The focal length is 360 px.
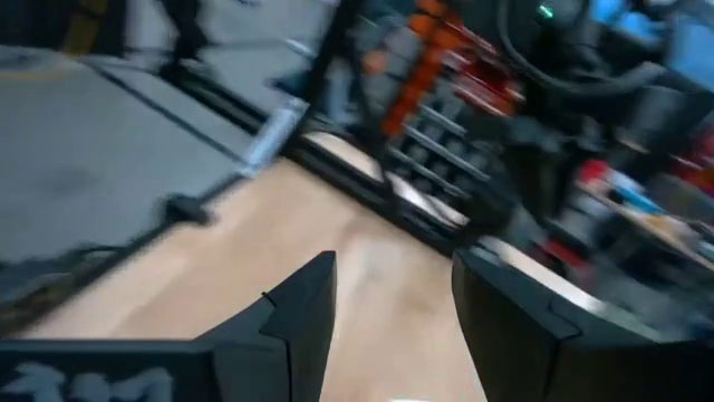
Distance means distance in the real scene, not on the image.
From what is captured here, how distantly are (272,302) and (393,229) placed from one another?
22.13 inches

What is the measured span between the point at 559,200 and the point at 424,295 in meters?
0.25

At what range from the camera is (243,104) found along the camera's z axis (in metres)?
0.68

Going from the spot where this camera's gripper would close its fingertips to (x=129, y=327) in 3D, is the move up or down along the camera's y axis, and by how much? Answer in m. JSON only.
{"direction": "down", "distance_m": 0.090}

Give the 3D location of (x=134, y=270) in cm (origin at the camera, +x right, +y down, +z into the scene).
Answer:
(-22.0, 6.6, 35.1)

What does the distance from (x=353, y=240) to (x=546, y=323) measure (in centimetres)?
49.2

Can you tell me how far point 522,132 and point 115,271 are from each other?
1.271 feet

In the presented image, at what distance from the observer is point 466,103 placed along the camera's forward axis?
2123 mm

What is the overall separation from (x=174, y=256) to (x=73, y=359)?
39.1 centimetres

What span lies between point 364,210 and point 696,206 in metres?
3.04

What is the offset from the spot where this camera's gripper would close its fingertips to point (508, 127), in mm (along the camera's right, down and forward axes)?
(104, -76, 166)

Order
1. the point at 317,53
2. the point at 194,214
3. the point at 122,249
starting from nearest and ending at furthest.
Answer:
the point at 122,249, the point at 194,214, the point at 317,53

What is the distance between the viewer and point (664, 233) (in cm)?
207.5

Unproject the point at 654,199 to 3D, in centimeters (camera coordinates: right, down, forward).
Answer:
(201.2, -2.8, 242.3)

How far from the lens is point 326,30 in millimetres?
510

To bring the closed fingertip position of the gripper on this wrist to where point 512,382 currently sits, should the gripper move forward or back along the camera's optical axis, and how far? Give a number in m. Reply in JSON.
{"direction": "back", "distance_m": 0.038}

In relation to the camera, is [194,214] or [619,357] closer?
[619,357]

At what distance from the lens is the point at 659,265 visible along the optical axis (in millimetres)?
2510

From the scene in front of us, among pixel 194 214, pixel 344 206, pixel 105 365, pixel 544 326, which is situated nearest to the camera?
pixel 105 365

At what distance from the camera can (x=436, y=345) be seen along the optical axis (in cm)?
46.4

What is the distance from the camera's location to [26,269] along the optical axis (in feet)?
0.85

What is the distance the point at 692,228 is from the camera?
6.971 feet

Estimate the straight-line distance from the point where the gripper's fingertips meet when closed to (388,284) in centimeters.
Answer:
41.6

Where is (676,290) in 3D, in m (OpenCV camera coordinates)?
(2.392, 0.657, 2.680)

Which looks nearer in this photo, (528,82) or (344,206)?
(528,82)

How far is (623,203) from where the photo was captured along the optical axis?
2096 millimetres

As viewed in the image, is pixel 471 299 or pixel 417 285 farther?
pixel 417 285
